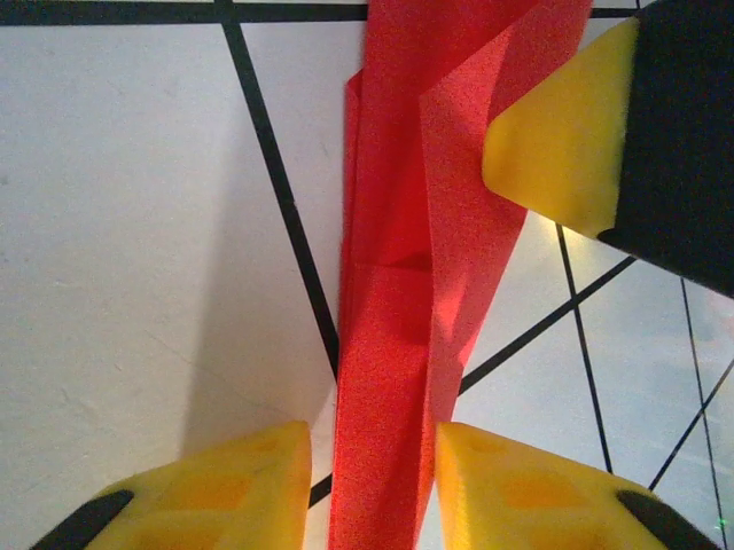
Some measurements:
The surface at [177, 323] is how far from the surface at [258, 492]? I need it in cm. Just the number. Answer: 3.4
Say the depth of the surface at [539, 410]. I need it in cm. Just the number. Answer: 14.9
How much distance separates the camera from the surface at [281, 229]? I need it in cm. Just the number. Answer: 9.5
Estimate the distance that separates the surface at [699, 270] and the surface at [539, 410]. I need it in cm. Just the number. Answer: 9.4
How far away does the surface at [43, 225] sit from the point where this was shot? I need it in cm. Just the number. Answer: 7.0
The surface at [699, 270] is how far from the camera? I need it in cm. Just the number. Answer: 6.7
